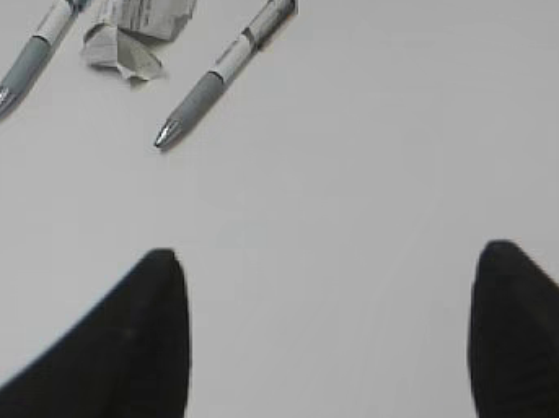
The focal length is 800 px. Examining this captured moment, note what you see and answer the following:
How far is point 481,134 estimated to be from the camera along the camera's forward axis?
0.426 meters

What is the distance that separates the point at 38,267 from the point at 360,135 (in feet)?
0.568

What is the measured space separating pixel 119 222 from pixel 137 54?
0.334ft

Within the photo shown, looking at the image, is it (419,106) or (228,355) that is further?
(419,106)

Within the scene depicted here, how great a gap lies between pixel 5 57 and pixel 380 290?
25.1 centimetres

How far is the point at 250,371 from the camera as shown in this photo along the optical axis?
0.358 metres

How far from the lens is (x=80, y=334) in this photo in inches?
3.78

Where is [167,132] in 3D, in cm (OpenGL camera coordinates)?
(-5.8, 4.0, -42.1)

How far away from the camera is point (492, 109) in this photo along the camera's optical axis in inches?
17.11

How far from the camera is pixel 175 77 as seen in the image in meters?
0.452

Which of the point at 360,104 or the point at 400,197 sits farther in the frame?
the point at 360,104

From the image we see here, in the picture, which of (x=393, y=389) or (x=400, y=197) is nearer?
(x=393, y=389)

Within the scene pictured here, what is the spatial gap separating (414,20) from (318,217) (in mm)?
154

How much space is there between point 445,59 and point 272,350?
0.203m

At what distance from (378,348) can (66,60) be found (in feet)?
0.793

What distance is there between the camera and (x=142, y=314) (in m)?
0.099

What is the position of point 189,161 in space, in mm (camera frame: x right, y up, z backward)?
(-46, 25, -419)

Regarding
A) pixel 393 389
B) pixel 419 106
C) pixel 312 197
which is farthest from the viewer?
pixel 419 106

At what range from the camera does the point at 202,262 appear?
388 millimetres

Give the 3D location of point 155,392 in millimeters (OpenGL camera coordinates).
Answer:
(-15, -23, -104)

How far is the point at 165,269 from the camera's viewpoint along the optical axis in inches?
4.38

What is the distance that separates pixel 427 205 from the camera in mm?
402

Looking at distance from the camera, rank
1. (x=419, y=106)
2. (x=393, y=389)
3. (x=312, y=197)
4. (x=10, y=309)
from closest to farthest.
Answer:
(x=393, y=389)
(x=10, y=309)
(x=312, y=197)
(x=419, y=106)
